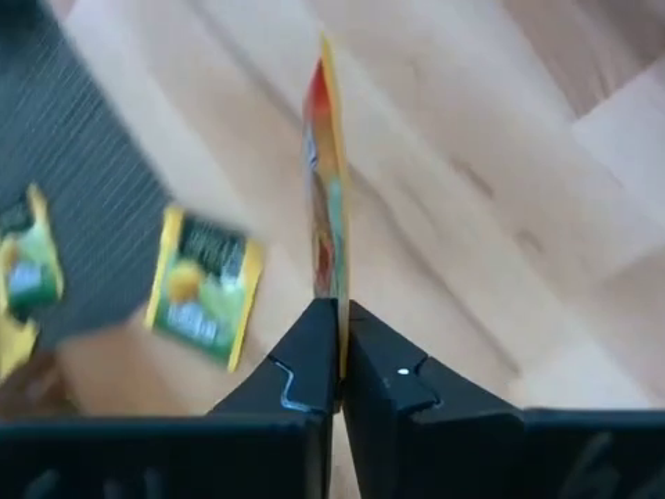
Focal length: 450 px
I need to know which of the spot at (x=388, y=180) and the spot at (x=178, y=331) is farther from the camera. spot at (x=178, y=331)
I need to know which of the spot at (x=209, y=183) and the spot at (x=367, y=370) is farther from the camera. spot at (x=209, y=183)
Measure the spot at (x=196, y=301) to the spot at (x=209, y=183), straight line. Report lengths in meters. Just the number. 0.066
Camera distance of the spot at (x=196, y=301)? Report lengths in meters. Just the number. 0.248
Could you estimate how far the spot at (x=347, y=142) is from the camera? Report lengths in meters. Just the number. 0.216
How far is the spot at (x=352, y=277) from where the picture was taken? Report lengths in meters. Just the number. 0.220
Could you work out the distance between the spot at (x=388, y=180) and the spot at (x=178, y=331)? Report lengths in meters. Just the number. 0.147
